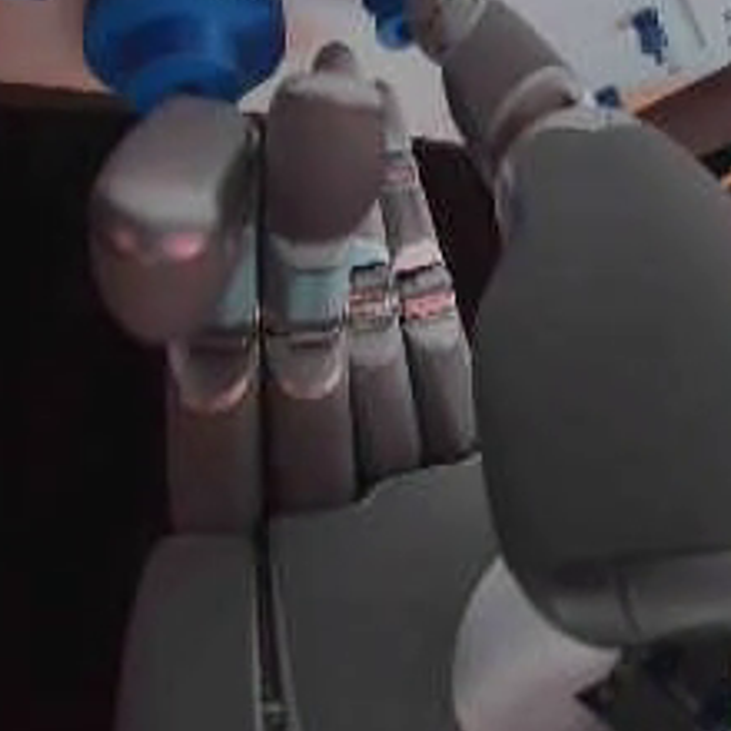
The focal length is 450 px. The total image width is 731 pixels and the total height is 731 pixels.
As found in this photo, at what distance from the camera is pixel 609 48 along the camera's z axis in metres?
0.17

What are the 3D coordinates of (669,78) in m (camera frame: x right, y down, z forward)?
(0.199, -0.146, 0.219)

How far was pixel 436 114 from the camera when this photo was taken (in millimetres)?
217

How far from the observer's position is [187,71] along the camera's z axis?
0.370 ft

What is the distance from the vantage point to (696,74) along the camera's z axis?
216 millimetres

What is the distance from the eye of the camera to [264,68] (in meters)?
0.13

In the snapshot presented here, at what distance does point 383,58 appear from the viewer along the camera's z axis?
158 millimetres

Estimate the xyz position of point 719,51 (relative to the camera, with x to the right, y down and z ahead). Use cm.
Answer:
(21.3, -14.5, 18.0)

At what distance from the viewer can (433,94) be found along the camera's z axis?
0.640ft

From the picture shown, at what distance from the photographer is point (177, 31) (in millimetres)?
104

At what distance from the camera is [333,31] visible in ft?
0.45
